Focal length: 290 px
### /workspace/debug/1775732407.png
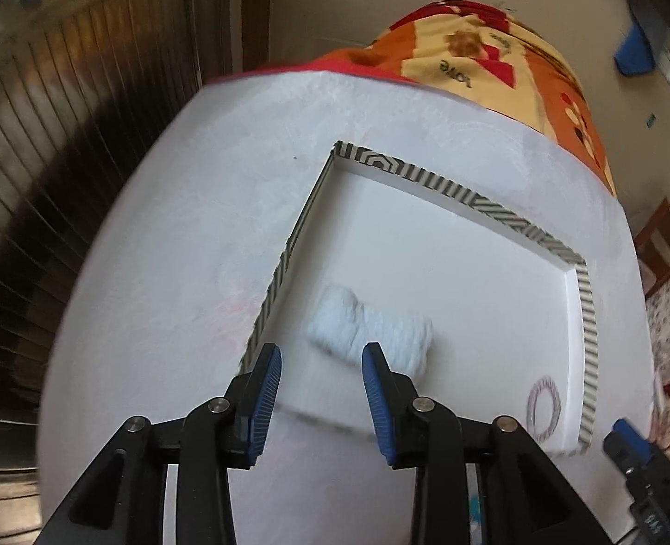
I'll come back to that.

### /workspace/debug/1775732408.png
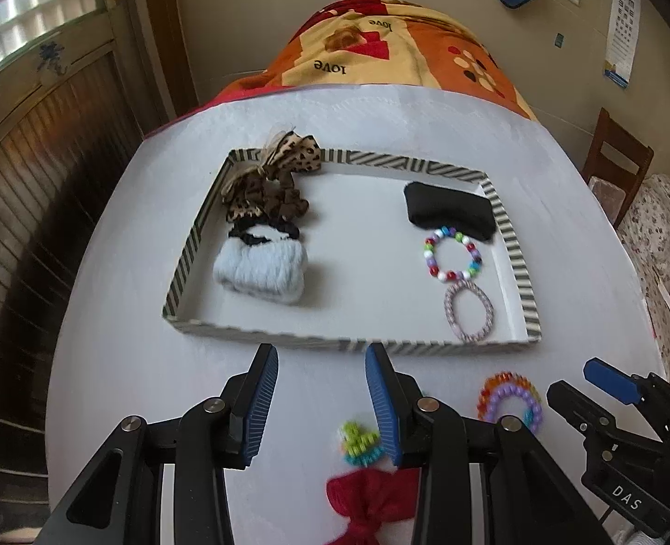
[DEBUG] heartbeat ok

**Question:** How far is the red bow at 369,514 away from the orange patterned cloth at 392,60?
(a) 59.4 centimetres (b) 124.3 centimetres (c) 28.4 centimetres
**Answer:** a

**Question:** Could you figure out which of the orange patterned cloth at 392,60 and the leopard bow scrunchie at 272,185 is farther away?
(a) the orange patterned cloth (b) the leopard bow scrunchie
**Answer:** a

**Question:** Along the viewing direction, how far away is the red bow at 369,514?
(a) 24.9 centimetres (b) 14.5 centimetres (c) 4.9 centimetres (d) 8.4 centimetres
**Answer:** b

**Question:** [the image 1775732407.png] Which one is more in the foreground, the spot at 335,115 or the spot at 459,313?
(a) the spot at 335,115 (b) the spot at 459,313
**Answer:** b

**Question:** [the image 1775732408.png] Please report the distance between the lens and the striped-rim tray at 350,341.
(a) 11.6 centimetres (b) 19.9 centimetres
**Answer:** b

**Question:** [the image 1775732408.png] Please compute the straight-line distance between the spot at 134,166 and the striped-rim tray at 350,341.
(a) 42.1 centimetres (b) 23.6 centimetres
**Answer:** a

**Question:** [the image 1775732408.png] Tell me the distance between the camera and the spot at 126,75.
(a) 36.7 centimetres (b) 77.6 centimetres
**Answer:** a

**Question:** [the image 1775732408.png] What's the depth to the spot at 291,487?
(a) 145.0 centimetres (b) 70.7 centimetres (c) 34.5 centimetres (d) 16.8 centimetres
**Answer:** d

